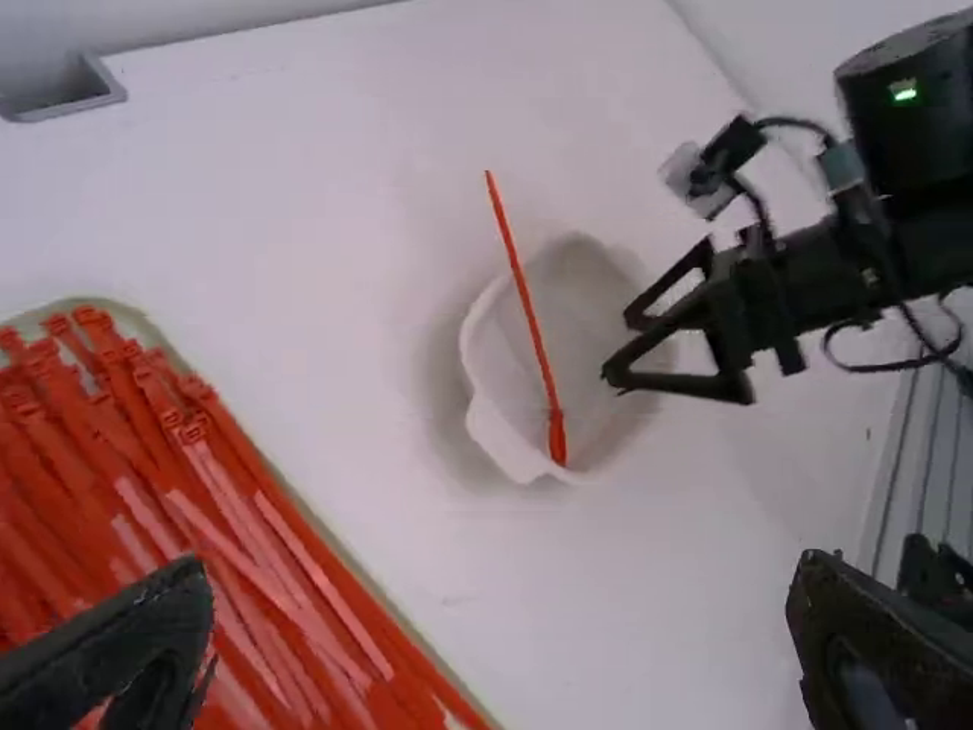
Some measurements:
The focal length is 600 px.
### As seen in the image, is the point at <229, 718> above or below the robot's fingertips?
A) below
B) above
A

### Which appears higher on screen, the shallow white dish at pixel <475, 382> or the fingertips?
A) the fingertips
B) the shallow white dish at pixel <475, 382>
B

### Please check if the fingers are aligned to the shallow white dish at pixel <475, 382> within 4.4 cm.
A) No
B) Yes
A

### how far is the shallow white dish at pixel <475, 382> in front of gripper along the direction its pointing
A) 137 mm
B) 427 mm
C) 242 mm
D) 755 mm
C

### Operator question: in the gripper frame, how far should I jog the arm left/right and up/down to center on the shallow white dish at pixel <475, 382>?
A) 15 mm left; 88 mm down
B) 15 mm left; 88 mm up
A

